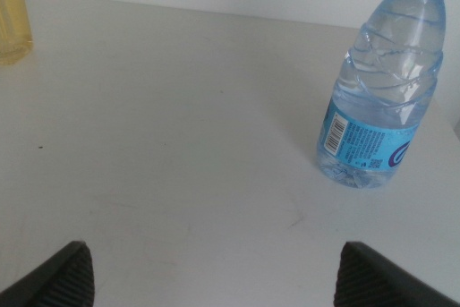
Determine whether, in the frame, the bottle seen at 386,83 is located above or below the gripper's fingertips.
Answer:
above
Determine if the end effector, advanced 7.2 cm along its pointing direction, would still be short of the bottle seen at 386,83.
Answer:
yes
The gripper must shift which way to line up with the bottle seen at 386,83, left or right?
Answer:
right
